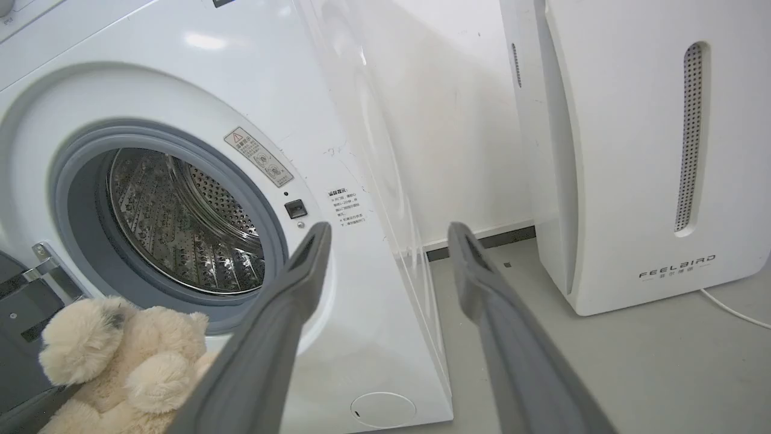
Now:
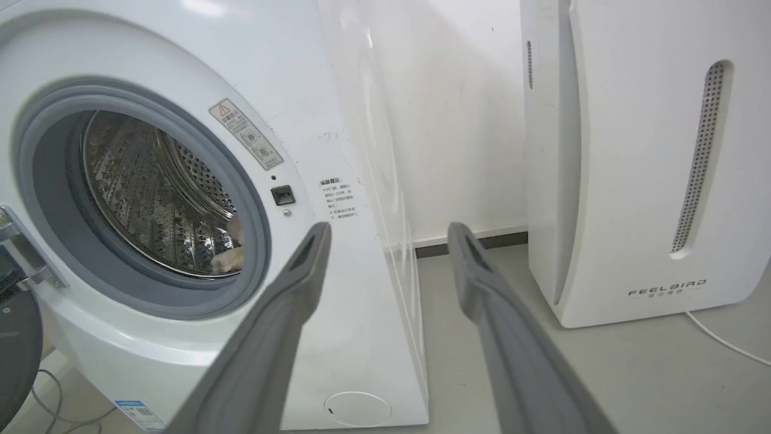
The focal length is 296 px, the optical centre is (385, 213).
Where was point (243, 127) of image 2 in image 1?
[256, 151]
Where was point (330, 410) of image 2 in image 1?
[356, 412]
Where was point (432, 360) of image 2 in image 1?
[451, 359]
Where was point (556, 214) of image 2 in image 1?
[557, 204]
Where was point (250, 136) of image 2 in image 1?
[262, 158]
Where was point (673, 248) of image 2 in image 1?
[677, 227]
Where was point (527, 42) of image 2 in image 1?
[512, 44]
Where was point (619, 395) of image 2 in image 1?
[640, 377]
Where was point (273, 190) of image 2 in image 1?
[286, 205]
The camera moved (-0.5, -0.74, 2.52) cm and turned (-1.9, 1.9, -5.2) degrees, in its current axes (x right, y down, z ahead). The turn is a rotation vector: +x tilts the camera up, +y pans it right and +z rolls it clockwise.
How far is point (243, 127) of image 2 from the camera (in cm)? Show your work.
In image 1: (256, 151)
Lens distortion: small
Without the rotation = (256, 151) rotated by (1.9, -1.9, 5.2) degrees = (250, 127)
Parallax in x = 250 - 243 = 7 px, too small to triangulate
Depth by eye ≈ 30.3 cm
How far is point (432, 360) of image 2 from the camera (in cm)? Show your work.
In image 1: (451, 359)
Lens distortion: small
Without the rotation = (451, 359) rotated by (1.9, -1.9, 5.2) degrees = (427, 351)
Parallax in y = 351 - 360 = -9 px, too small to triangulate
Depth by eye ≈ 63.9 cm
